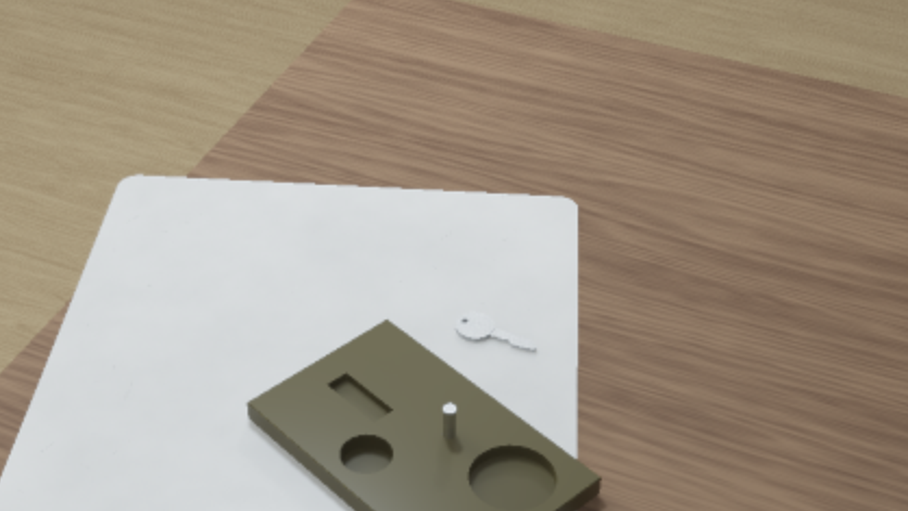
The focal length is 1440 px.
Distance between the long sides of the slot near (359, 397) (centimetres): 1.4
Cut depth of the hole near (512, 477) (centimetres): 0.8
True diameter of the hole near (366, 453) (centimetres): 2.8
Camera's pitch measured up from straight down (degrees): 51
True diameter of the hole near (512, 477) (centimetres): 4.6
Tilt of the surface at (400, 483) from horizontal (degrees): 0
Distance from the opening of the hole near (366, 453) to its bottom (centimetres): 1.0
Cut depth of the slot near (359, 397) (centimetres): 0.5
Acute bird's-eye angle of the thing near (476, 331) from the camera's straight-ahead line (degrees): 54
